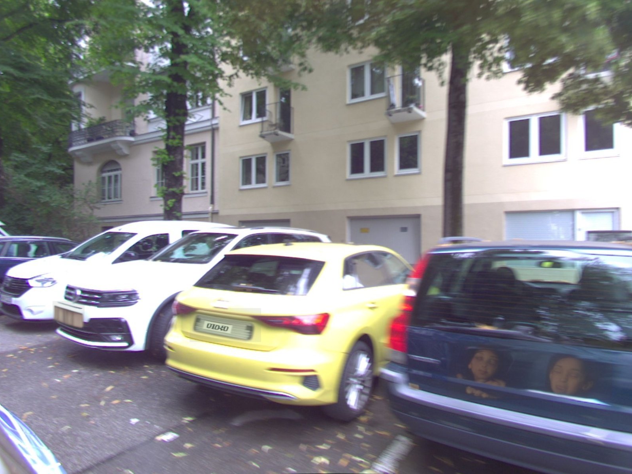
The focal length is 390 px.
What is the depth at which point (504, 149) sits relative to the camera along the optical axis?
11.8 meters

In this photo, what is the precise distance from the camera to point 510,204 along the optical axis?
11.6m

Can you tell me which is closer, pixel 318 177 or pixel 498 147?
pixel 498 147

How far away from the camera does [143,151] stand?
21.7 meters

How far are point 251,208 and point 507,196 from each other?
33.7 ft

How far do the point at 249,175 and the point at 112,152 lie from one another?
372 inches

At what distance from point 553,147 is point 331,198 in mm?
8490

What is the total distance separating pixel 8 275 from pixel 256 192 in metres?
11.3

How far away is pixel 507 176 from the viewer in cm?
1170

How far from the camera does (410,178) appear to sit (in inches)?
526

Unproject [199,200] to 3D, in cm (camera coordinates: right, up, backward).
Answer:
(-562, 170, -1927)

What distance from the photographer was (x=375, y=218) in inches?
557

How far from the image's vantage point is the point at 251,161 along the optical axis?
19.8m

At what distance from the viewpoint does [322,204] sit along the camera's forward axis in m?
15.3

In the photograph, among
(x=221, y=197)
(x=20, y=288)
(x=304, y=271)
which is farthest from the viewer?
(x=221, y=197)

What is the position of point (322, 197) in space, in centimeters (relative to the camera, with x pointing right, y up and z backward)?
(28, 148, -1527)

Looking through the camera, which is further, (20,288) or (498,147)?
(498,147)

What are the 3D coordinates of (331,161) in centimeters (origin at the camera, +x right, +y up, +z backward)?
(61, 281, -1509)

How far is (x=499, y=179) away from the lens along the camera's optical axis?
11819 mm

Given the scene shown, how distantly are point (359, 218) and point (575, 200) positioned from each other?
269 inches

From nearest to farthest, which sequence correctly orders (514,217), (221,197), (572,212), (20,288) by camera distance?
(20,288), (572,212), (514,217), (221,197)

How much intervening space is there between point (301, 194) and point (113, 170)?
14154 mm
